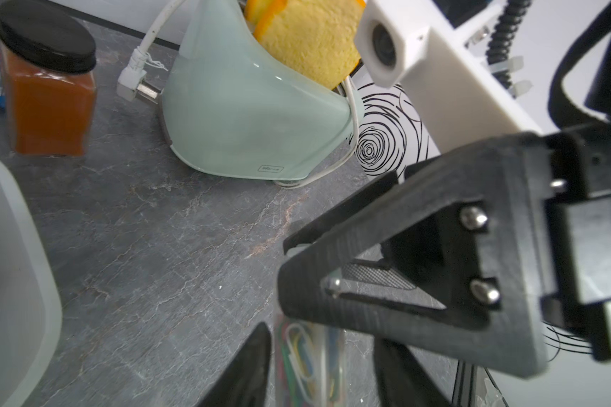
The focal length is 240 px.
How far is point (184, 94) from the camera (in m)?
0.25
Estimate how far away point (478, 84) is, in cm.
9.4
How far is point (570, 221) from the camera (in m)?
0.07
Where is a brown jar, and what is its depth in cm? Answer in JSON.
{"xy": [46, 43], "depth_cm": 14.6}
